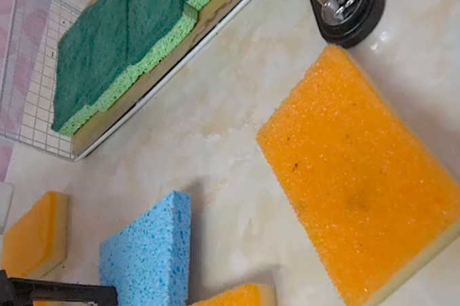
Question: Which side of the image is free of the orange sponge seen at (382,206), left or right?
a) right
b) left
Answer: b

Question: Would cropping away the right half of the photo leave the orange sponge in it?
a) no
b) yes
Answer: a

